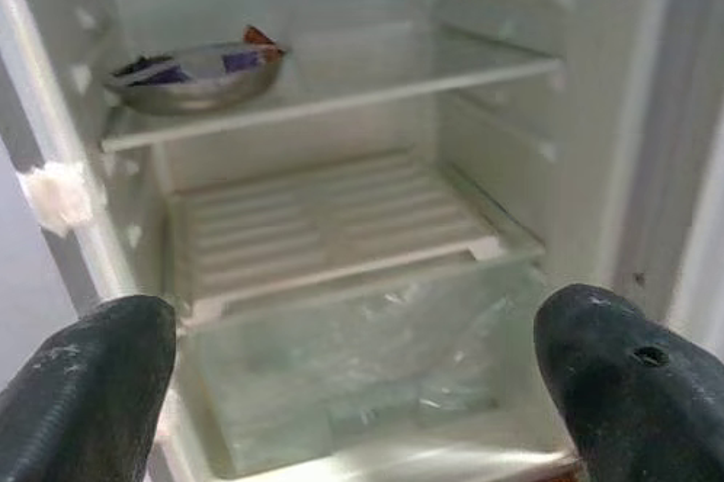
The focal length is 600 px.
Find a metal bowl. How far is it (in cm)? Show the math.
Pixel: (198, 76)
Edge pixels: (121, 98), (273, 81)
Apparent size = sqrt((273 - 121)^2 + (98 - 81)^2) = 153 px
Real size: about 12.4 cm
Distance = focal length * real size / apparent size = 600 * 12.4 / 153 = 48.6 cm
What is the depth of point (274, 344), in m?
0.586
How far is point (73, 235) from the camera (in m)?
0.386
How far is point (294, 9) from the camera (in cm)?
64.1
